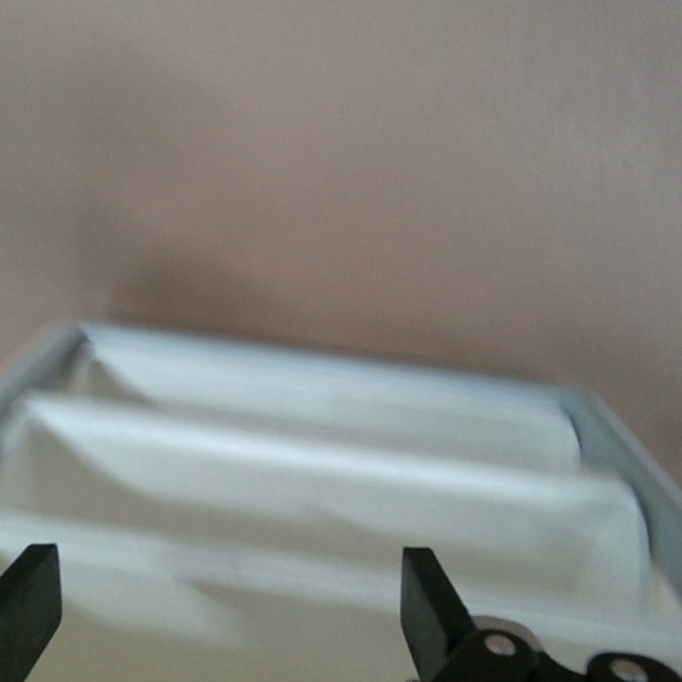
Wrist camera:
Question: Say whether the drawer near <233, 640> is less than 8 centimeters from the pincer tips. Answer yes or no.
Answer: Yes.

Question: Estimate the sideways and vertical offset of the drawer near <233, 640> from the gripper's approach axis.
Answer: Left 0.1 centimeters and down 2.9 centimeters.

